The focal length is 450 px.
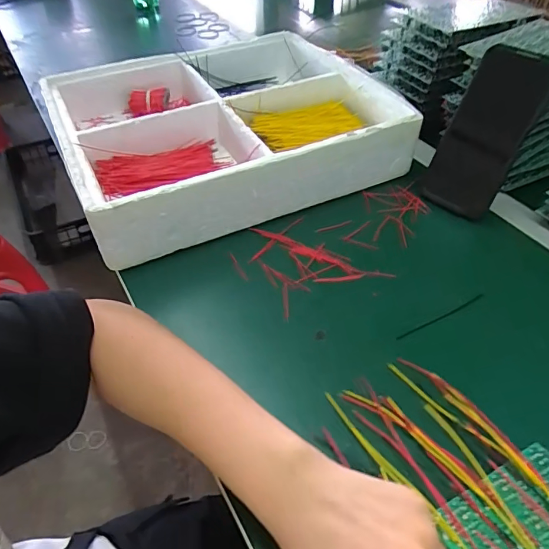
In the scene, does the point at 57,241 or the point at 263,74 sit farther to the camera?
the point at 57,241

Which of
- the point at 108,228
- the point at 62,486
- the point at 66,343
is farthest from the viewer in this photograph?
the point at 62,486

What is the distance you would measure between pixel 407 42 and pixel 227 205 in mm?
355

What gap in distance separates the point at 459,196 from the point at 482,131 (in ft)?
0.236

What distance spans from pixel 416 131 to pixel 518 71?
0.368 feet

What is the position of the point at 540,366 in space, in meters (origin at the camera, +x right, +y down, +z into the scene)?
(0.220, 0.076, 0.373)

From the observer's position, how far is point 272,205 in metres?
0.496

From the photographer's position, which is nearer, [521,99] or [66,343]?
[66,343]

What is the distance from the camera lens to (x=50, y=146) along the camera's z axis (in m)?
2.064

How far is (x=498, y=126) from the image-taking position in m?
0.480

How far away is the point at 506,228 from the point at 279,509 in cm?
38.9

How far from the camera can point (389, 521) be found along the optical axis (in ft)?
0.769

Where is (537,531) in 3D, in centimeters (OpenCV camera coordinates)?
(16.2, 15.8, 27.7)

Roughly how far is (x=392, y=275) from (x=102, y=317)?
27.1cm

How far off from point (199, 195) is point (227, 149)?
0.151 metres

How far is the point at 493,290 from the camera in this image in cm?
43.0

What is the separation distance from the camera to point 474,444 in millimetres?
317

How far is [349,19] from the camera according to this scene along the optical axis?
156.2cm

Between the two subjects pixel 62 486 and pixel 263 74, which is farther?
pixel 62 486

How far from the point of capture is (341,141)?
0.480m

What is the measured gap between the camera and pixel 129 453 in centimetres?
114.6

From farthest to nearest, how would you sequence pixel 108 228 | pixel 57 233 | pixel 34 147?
1. pixel 34 147
2. pixel 57 233
3. pixel 108 228

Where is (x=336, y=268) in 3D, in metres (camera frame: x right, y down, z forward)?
(0.063, -0.006, 0.455)
